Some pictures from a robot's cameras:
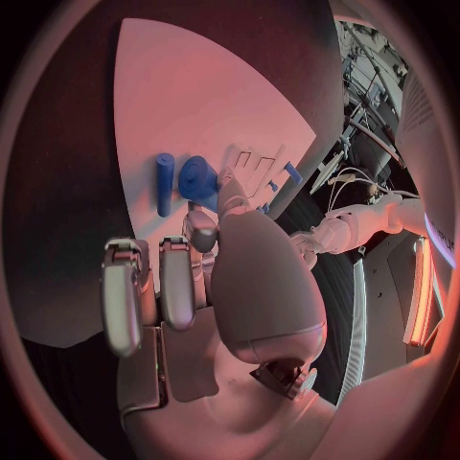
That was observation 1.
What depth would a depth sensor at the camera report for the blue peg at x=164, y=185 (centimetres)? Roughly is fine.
9
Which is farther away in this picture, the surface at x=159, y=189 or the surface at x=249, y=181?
surface at x=249, y=181
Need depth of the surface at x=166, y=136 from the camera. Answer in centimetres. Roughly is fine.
8
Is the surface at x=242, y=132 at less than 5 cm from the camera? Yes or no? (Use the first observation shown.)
No.
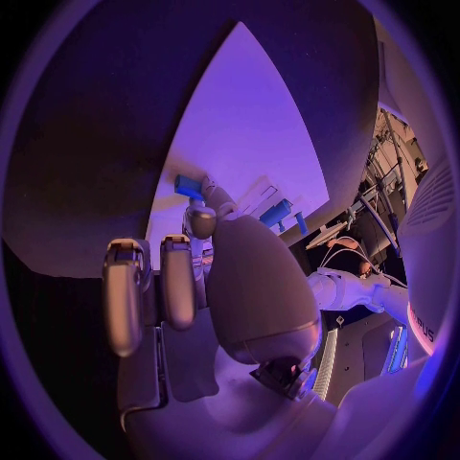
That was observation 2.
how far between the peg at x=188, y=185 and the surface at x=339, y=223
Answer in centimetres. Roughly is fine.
193
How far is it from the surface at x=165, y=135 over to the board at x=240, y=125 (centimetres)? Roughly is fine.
6
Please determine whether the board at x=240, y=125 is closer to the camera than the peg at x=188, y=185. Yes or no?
Yes.
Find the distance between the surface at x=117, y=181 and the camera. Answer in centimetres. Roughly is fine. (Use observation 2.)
9
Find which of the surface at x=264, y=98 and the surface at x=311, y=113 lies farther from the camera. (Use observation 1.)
surface at x=311, y=113
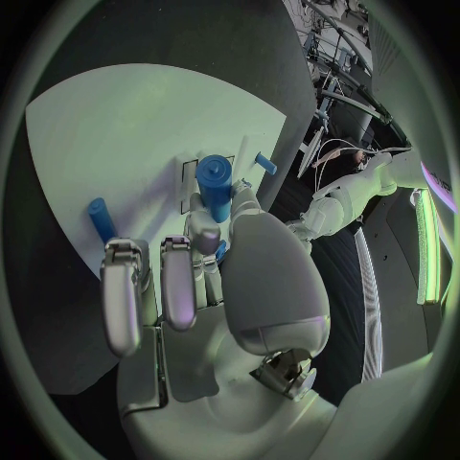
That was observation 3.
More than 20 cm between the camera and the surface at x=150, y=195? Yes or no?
No.
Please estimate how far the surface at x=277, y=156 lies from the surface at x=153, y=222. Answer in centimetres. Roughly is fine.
37
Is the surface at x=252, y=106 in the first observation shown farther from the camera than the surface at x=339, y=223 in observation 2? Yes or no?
No.
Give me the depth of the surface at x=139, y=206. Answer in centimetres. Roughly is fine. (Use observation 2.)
12
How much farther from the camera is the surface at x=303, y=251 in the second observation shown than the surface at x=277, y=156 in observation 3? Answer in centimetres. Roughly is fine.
166
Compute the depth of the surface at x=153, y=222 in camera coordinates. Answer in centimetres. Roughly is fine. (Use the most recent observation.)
13
